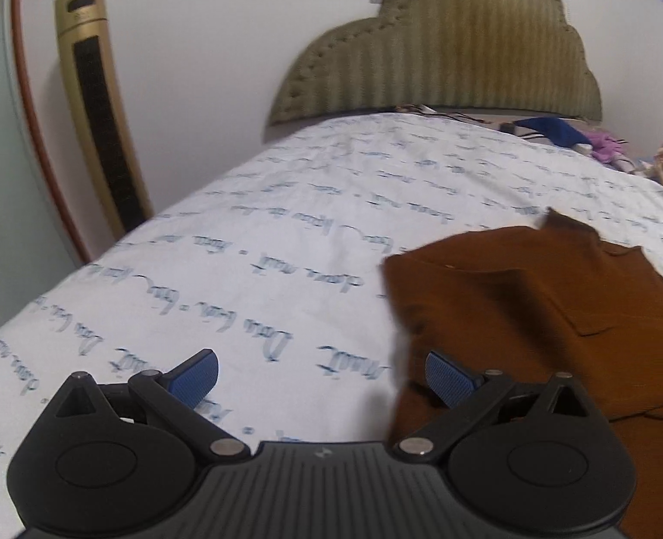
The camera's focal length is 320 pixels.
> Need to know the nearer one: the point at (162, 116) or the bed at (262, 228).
the bed at (262, 228)
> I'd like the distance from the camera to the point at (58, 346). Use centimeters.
around 18.6 centimeters
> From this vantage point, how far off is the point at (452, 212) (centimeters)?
around 33.5 centimeters
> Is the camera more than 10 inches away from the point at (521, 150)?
yes
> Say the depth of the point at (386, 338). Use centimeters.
around 21.5 centimeters
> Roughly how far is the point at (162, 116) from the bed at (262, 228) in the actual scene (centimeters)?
around 74.2 centimeters
